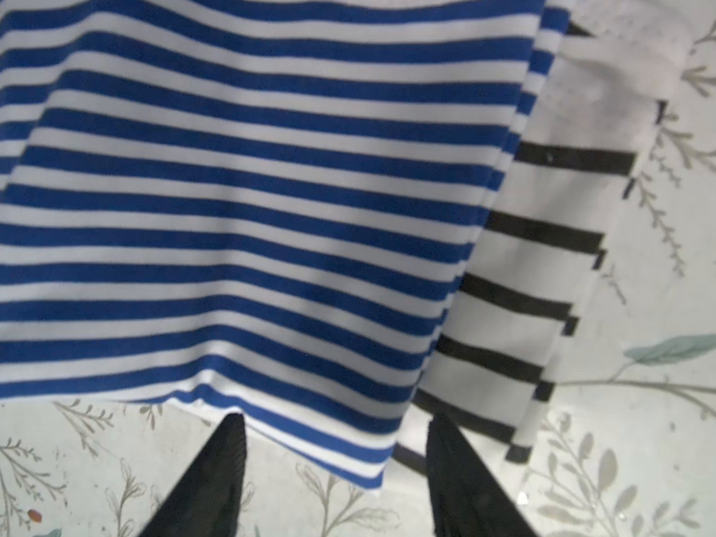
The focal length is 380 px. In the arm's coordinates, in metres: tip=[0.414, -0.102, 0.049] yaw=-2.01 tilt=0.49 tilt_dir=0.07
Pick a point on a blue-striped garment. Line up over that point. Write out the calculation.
Blue-striped garment: pixel (204, 180)
Where the gripper would land: (358, 373)
Offset right in the image: about -0.038 m
Offset up in the image: about 0.060 m
Image right, in the arm's axes = (cos(yaw), sin(yaw)) = (cos(-2.01), sin(-2.01)) = (-0.425, -0.905)
Image up, in the arm's axes = (-sin(yaw), cos(yaw)) = (0.905, -0.425)
Move = offset right * image right + offset up * image up = -0.038 * (-0.425, -0.905) + 0.060 * (0.905, -0.425) = (0.070, 0.009) m
New position = tip + move = (0.414, -0.102) + (0.070, 0.009) = (0.484, -0.093) m
Distance to move = sqrt(0.070^2 + 0.009^2) = 0.071 m
Lined up already (within 0.02 m)? 0.071 >= 0.02, so no
